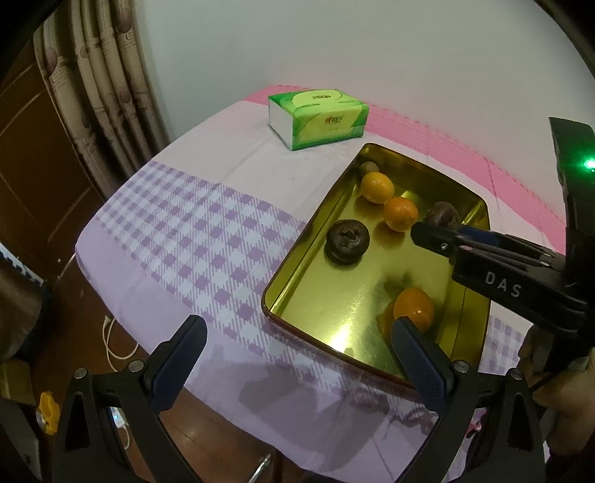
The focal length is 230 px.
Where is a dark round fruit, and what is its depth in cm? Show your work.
Position in the image: (348, 237)
Edges: (326, 239), (368, 245)
Size in pixels = √((368 − 326)² + (245 − 239)²) = 42 px
True size ≈ 4.0 cm
Distance from the camera = focal length × true size ÷ size in pixels = 230 × 4.0 ÷ 42 = 21.9 cm
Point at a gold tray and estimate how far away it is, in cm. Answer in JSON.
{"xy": [335, 307], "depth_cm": 19.4}
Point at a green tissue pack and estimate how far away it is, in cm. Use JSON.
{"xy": [304, 118], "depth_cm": 27.0}
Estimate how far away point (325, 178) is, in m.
0.280
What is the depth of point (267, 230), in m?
0.233
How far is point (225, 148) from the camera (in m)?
0.315
